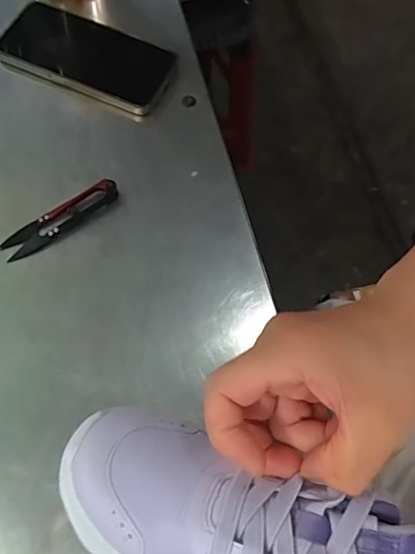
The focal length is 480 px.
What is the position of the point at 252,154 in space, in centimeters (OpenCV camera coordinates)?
(11.7, -31.8, 124.9)

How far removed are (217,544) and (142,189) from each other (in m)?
0.29

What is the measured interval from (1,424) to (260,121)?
3.629ft

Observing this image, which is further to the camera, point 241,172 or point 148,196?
point 241,172

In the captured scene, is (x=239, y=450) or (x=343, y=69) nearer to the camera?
(x=239, y=450)

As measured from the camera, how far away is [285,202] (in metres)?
1.22

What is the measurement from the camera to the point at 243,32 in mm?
882

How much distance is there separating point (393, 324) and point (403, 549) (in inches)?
3.53

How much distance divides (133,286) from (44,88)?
0.695 ft

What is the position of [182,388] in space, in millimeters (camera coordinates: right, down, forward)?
(-18, 81, 344)

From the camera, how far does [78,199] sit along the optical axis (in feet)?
1.28

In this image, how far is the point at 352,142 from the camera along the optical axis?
4.234 ft

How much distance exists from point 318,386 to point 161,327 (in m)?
0.18

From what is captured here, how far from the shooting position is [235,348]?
1.187 feet

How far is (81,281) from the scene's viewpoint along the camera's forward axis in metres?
0.37

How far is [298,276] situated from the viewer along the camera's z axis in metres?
1.14

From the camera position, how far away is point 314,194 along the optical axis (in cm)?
124.1

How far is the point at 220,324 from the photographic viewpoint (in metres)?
0.37

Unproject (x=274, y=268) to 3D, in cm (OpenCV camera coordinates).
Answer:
(16.2, -2.1, 114.9)

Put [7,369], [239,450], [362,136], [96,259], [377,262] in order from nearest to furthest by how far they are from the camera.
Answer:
[239,450] < [7,369] < [96,259] < [377,262] < [362,136]

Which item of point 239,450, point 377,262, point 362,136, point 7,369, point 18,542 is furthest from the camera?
point 362,136

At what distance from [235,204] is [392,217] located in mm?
931

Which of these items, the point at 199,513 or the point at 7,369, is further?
the point at 7,369
